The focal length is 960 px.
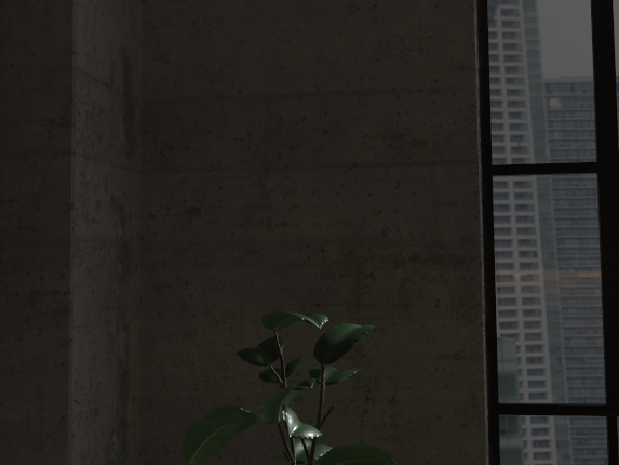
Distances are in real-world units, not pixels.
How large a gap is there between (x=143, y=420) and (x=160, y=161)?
70cm

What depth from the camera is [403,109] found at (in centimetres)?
253

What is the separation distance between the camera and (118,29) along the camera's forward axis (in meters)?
2.50

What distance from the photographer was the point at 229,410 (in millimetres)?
1889

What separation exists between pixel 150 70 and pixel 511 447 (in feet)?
4.60

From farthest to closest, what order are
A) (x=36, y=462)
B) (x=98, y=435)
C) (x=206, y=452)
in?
(x=98, y=435) > (x=36, y=462) > (x=206, y=452)

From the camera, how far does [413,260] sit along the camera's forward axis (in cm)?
250

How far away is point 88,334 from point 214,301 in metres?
0.41

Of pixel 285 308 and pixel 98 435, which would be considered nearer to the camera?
pixel 98 435

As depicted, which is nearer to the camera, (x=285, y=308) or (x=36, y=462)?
(x=36, y=462)

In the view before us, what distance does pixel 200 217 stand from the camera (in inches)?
103

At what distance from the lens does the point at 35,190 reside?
2.22m

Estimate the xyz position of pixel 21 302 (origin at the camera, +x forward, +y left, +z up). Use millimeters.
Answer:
(2215, 664, -160)

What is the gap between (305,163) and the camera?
2563 millimetres

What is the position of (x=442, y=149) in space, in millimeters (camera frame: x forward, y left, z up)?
(2504, -348, 217)

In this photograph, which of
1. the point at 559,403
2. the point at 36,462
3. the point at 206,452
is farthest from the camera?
the point at 559,403

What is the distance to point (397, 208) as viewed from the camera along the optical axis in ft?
8.25

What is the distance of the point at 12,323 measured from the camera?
222 cm

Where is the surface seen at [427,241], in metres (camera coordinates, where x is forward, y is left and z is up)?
(2.50, -0.31, -0.02)

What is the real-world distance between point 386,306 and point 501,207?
41 cm

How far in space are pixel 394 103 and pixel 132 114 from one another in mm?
711

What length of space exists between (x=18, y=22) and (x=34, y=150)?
31 centimetres

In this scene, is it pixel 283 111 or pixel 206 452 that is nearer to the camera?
pixel 206 452
